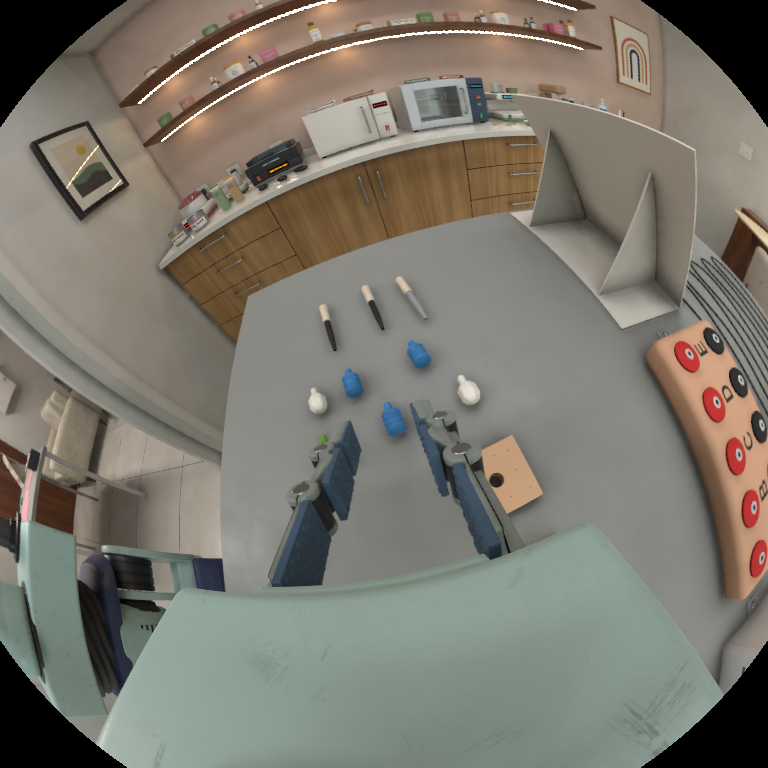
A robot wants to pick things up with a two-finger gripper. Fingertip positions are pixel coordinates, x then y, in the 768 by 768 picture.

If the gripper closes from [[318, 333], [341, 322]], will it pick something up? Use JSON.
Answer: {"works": true}

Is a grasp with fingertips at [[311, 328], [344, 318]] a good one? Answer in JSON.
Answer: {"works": true}

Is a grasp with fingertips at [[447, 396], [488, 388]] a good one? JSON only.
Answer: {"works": true}

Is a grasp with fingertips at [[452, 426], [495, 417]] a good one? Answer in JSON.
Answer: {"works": false, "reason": "misses"}

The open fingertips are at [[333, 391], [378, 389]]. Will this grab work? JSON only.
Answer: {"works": true}

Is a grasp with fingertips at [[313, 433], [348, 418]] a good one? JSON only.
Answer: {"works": false, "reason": "misses"}

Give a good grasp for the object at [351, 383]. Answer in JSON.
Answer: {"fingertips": [[337, 394], [373, 380]]}

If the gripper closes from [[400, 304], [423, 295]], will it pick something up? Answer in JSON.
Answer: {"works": true}

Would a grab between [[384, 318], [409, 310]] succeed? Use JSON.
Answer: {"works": false, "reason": "misses"}

